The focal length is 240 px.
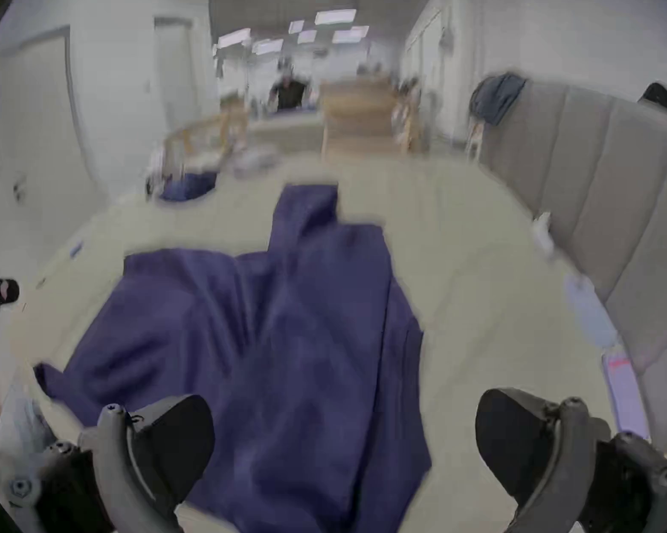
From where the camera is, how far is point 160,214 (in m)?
0.67

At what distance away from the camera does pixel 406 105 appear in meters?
1.04

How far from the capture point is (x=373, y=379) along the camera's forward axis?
22.5cm

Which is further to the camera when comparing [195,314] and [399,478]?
[195,314]

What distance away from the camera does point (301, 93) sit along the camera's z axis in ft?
8.99

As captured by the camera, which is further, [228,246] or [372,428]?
[228,246]

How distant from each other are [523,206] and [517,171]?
0.12 metres

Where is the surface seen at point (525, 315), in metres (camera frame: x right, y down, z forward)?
(0.280, 0.070, 0.277)

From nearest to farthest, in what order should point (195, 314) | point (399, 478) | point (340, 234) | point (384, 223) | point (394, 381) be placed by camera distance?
point (399, 478) → point (394, 381) → point (195, 314) → point (340, 234) → point (384, 223)

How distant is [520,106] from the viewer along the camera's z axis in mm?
460

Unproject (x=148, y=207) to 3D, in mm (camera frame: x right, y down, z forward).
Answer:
(-732, -240, 763)

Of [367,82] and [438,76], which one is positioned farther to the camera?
[438,76]

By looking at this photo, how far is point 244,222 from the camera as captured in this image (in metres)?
0.53

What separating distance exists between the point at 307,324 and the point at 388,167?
0.67 metres

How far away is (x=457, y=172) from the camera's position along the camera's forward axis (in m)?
0.73

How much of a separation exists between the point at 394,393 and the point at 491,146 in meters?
0.91

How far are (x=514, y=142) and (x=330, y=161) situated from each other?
25.47 inches

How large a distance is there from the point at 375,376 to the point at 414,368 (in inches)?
1.93

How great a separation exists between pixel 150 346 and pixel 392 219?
0.50 metres

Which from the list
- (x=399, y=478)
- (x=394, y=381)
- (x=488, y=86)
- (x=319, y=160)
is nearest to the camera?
(x=399, y=478)

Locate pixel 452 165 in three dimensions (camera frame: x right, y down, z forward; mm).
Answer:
(447, -391, 801)

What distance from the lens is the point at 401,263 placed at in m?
0.39

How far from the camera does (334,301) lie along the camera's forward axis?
0.31 metres
